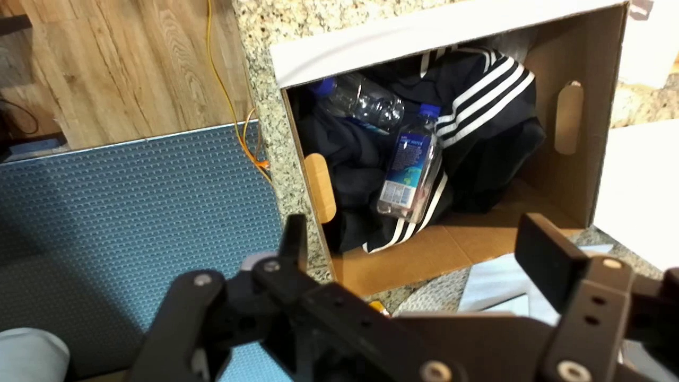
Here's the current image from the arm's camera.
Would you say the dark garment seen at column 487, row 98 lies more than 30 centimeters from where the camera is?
Yes.
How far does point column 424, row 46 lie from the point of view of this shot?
41.1 centimeters.
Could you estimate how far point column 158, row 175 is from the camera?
140.4 centimeters.
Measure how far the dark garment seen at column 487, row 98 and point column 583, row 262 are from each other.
42.1 centimeters.
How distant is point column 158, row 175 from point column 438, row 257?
117.2 centimeters.
